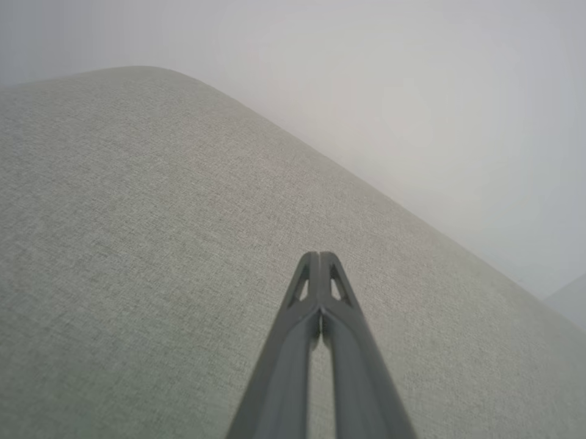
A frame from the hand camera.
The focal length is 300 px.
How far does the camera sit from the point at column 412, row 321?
About 26.7 cm
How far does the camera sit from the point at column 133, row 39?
About 60.3 cm
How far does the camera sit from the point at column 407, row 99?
About 54.0 cm
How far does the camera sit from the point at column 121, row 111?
About 30.9 cm
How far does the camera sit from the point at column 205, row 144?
About 32.5 cm
